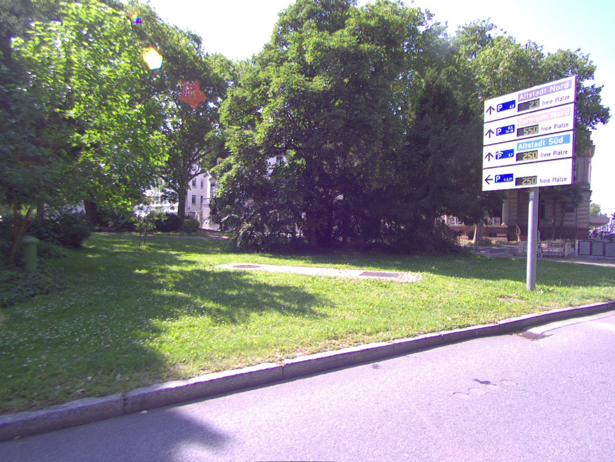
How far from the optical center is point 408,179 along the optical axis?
17398mm

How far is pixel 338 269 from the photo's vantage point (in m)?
10.7

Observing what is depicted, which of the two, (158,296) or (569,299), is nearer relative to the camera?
(158,296)

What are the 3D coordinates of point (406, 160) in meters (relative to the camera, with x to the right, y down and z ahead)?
(4.46, -3.06, 17.28)

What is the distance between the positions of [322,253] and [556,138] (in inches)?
373

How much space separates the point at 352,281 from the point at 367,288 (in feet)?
1.95

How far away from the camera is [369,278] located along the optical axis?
928 centimetres

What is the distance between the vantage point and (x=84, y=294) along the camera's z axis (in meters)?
6.09

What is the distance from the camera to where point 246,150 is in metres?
15.6

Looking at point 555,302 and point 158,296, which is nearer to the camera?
point 158,296

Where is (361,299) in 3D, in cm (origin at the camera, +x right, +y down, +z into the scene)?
(97, 118, 679)

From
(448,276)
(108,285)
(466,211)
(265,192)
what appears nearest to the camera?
(108,285)

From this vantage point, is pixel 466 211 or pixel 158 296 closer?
pixel 158 296

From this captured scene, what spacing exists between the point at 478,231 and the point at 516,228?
6.93 metres

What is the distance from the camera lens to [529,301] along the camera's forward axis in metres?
7.70

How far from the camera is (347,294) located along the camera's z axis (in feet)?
23.3

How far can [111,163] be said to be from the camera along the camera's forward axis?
8.38 metres

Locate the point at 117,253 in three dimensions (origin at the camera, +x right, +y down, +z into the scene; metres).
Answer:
(-6.69, 0.77, 13.17)

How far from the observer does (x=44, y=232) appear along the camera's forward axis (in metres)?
14.4

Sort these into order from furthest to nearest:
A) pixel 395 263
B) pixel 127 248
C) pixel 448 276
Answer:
pixel 127 248 → pixel 395 263 → pixel 448 276

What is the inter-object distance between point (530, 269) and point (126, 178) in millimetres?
13067

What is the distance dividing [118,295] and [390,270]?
7.08 m

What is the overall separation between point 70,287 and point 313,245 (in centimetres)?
1379
